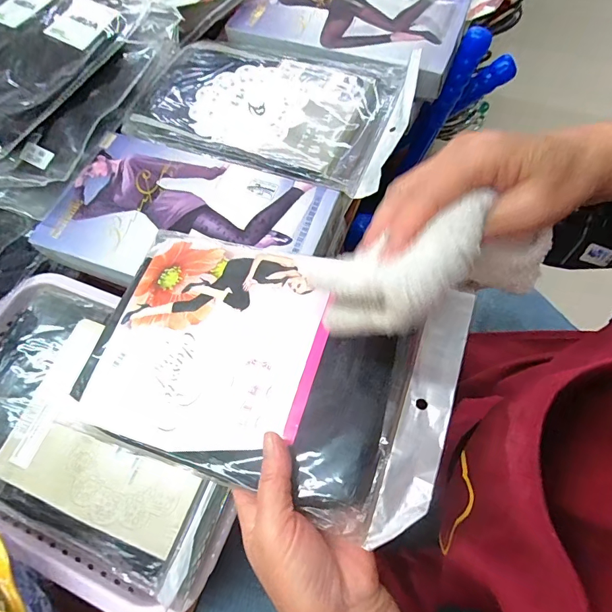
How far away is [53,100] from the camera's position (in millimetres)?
424

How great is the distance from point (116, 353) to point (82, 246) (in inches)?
5.20

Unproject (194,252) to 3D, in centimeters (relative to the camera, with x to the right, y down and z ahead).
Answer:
(-9.8, -4.6, 36.9)

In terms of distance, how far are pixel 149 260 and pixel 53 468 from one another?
19.1 centimetres

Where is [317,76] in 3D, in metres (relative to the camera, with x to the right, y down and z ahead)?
(0.013, -0.257, 0.474)

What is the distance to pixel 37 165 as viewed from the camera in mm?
419

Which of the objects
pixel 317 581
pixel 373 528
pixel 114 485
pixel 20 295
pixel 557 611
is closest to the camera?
pixel 557 611

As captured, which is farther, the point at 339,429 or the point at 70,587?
the point at 70,587

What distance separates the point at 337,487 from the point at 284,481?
3.4cm

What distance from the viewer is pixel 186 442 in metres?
0.285

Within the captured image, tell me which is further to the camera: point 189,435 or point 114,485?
point 114,485

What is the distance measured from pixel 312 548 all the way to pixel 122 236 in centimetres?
32.5

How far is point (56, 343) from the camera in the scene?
0.392m

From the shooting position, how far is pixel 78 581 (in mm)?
308

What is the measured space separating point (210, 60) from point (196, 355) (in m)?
0.387

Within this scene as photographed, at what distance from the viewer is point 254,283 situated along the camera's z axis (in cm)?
34.0

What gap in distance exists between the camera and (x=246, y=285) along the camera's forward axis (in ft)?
1.118

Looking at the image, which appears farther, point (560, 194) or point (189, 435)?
point (189, 435)

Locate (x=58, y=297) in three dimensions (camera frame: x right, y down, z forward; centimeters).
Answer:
(-24.7, -0.8, 41.7)

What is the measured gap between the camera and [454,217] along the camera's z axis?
0.209 metres

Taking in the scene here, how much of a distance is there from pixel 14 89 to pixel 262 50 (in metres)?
0.272

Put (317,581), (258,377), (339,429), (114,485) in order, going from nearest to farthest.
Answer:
(317,581)
(339,429)
(258,377)
(114,485)

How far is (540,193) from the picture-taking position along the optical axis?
0.722 ft
